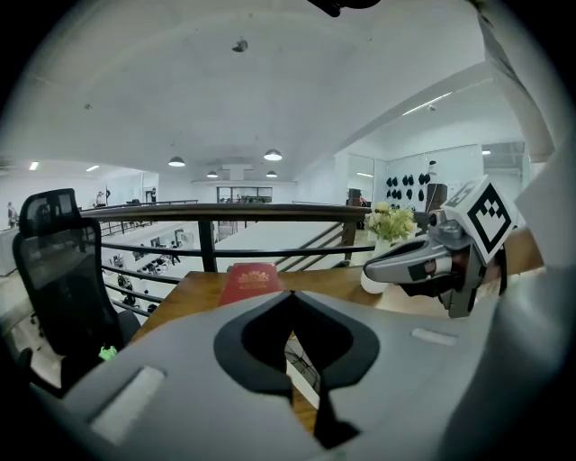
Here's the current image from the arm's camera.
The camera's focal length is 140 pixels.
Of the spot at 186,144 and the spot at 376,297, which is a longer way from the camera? The spot at 186,144
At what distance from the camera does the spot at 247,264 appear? 503 mm
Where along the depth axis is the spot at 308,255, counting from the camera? 646 mm
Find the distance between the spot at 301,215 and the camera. 581 mm
